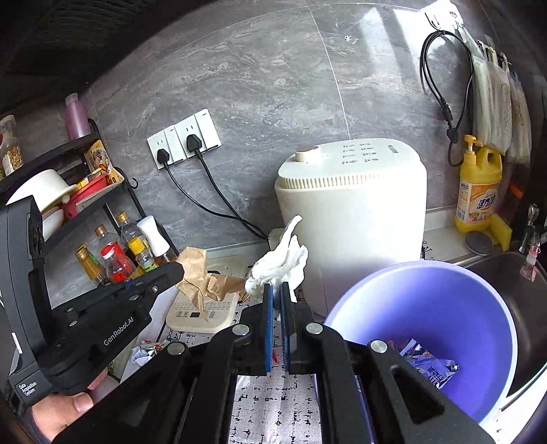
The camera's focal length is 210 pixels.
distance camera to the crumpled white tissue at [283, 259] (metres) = 0.145
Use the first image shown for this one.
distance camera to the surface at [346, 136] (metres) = 0.368
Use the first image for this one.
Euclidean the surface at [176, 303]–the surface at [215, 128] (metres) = 0.405
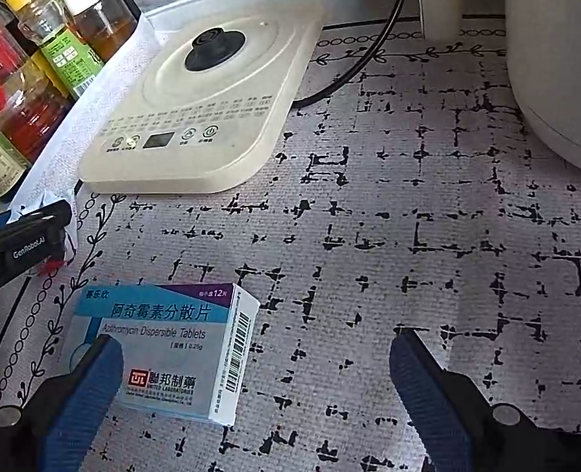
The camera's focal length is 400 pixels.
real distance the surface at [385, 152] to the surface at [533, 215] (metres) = 0.093
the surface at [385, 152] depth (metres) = 0.225
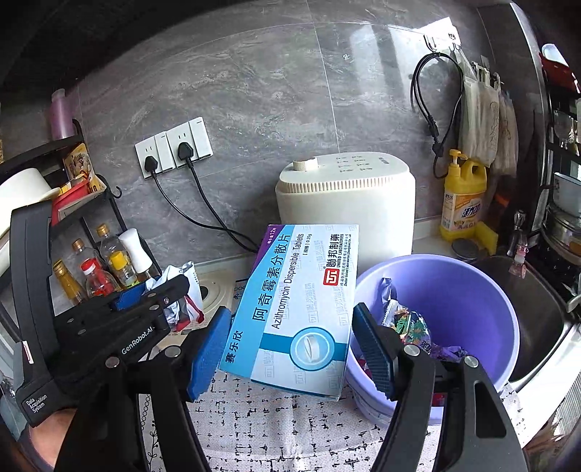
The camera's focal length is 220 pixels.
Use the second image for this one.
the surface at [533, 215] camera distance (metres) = 0.173
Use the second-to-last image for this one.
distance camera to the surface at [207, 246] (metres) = 0.231
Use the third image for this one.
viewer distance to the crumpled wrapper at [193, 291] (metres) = 0.193
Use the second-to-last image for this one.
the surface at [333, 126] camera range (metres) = 0.252
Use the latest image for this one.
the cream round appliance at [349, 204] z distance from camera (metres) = 0.248
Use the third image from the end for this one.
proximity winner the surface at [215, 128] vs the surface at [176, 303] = surface at [215, 128]
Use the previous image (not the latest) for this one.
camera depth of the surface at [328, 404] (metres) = 0.160
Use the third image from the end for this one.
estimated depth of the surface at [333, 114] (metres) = 0.348
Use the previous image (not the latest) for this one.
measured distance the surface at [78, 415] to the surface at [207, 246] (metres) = 0.156
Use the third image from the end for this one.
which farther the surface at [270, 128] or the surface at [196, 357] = surface at [270, 128]
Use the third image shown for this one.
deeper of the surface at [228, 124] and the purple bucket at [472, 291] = surface at [228, 124]
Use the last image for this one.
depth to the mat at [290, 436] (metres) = 0.224
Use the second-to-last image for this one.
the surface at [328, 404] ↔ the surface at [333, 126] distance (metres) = 0.170
